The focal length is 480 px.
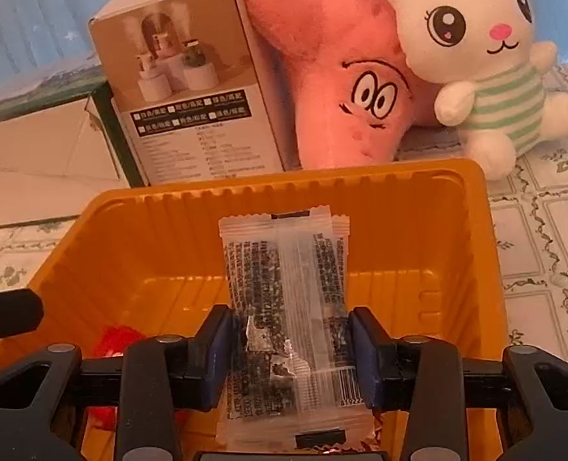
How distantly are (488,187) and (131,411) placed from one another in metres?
0.337

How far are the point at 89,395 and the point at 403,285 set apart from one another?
9.46 inches

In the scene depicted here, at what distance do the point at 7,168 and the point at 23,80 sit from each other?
0.506ft

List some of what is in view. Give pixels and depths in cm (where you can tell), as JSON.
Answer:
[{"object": "tray", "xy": [135, 246], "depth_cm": 35.6}, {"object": "red packet", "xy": [115, 344]}]

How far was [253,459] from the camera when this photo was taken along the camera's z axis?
59 mm

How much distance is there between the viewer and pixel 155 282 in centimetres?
36.3

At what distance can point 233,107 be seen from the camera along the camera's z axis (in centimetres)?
39.9

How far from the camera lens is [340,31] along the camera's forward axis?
366 millimetres

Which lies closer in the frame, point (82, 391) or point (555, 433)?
point (555, 433)

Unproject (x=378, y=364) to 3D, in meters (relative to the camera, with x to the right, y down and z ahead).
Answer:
(0.020, 0.028, 0.098)

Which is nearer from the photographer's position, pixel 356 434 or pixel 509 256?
pixel 356 434

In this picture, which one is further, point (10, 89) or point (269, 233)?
point (10, 89)

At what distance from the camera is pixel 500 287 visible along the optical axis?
19.6cm

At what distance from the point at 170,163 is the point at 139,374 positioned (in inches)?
15.02

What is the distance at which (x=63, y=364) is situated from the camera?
0.082m

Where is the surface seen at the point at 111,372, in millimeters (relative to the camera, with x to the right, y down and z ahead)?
(-33, 28, 88)

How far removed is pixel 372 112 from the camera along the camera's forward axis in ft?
1.227

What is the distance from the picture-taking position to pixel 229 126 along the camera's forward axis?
16.18 inches
